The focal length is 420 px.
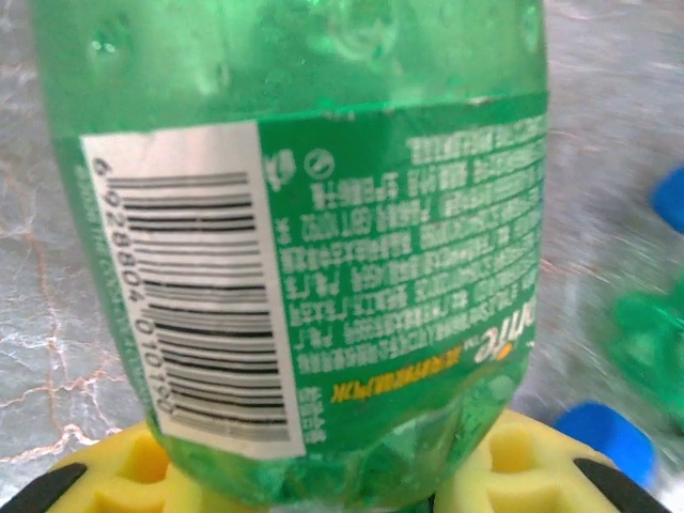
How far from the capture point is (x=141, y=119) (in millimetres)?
42

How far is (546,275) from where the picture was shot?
18.7 cm

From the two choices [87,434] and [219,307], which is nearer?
[219,307]

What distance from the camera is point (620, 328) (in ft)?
0.583

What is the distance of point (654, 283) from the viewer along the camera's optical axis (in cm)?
20.4

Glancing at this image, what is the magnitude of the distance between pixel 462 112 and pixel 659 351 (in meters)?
0.167

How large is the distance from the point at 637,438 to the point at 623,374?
0.038 metres

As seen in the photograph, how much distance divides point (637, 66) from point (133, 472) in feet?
0.902

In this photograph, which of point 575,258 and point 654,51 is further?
point 654,51

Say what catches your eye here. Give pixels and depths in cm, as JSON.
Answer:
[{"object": "green bottle", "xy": [310, 214], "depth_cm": 4.2}]

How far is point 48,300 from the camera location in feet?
0.436

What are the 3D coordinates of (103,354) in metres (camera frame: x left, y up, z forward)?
(0.076, -0.031, 0.136)

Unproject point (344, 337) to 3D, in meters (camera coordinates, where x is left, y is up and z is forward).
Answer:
(-0.001, -0.009, 0.045)

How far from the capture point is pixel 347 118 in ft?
0.129

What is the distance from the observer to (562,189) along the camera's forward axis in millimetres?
194

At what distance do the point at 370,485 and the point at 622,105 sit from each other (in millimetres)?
236

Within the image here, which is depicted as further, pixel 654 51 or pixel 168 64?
pixel 654 51

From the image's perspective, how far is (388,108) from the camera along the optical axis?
4.1 cm
